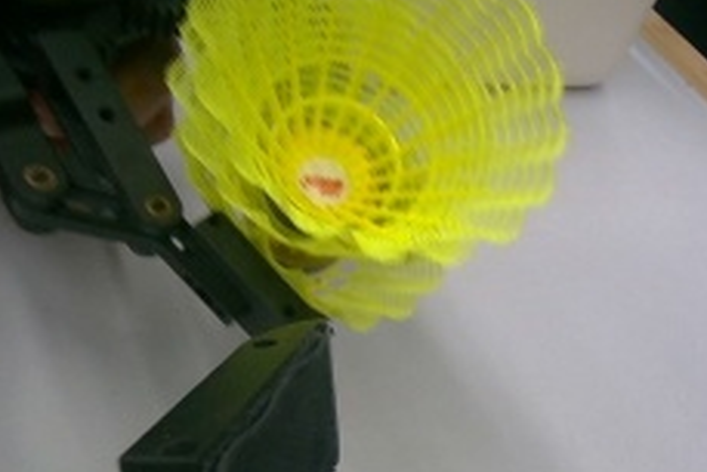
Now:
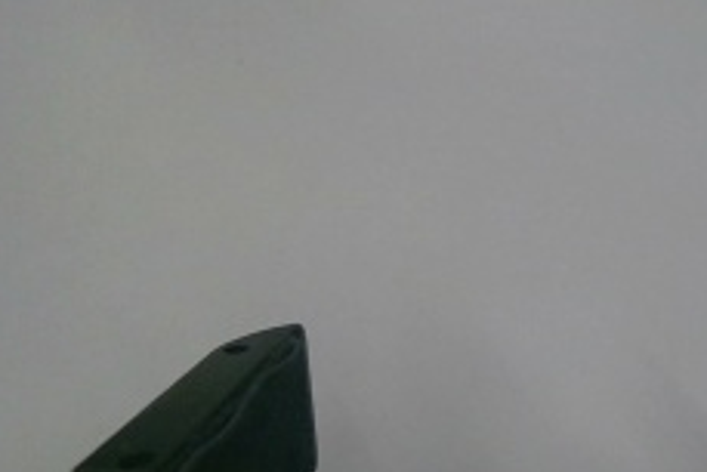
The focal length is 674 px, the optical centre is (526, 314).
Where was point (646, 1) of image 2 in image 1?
[660, 268]
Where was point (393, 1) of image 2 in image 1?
[441, 281]
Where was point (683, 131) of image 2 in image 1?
[675, 434]
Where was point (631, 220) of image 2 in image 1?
out of view
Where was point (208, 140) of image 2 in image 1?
hidden
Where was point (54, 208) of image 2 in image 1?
out of view
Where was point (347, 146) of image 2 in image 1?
[390, 466]
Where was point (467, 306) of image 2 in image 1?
out of view
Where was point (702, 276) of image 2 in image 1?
out of view
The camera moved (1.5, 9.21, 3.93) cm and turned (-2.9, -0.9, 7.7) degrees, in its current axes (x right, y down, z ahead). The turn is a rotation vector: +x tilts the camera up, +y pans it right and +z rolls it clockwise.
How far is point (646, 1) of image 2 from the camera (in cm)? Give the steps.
Match in image 1: (660, 268)
Lens distortion: small
Corrected for the turn = (660, 268) rotated by (2.9, 0.9, -7.7) degrees = (662, 215)
Disparity in y = 215 − 1 = 214 px
Pixels from centre = 215 − 314 = -99 px
Depth = (focal length × move down − pixels from centre × move ahead) / disparity = (674 × 9.21 − (-99) × 3.93) / 214 = (6207.54 − (-389.07)) / 214 = 6596.61 / 214 = 30.8 cm
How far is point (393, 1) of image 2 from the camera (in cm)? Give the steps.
Match in image 1: (441, 281)
Lens distortion: small
Corrected for the turn = (441, 281) rotated by (2.9, 0.9, -7.7) degrees = (445, 258)
Disparity in y = 258 − 1 = 257 px
Pixels from centre = 258 − 314 = -56 px
Depth = (focal length × move down − pixels from centre × move ahead) / disparity = (674 × 9.21 − (-56) × 3.93) / 257 = (6207.54 − (-220.08)) / 257 = 6427.62 / 257 = 25.0 cm
